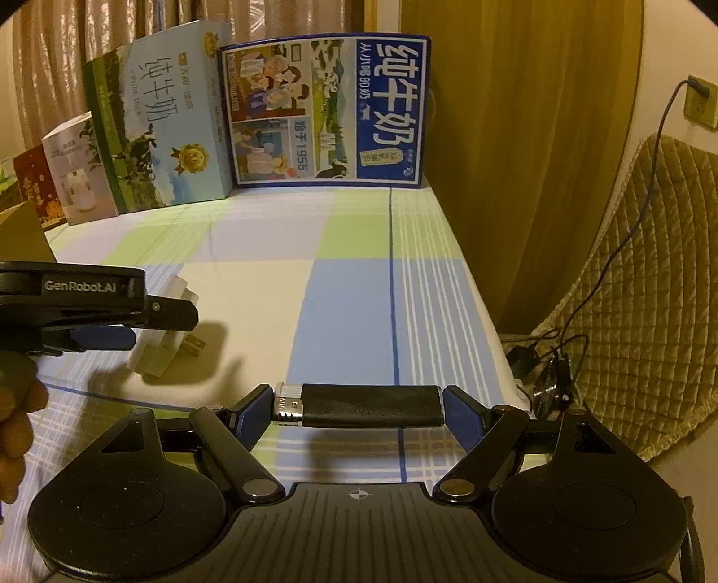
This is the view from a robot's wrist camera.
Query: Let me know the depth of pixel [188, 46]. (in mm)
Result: 280 mm
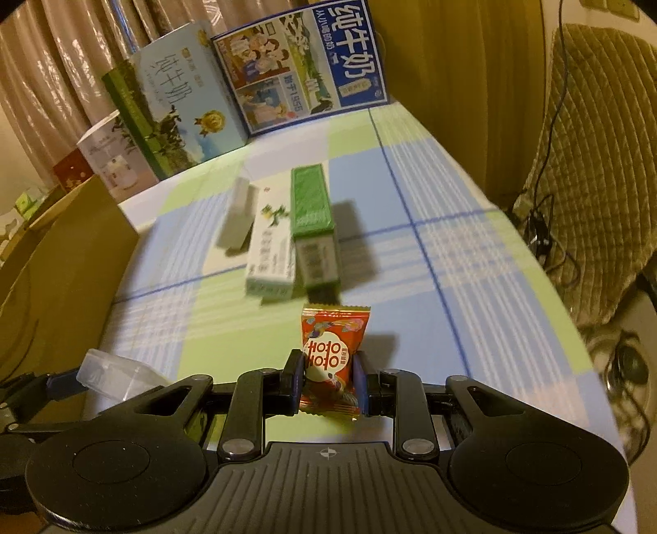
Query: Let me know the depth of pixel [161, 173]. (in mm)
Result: 530 mm
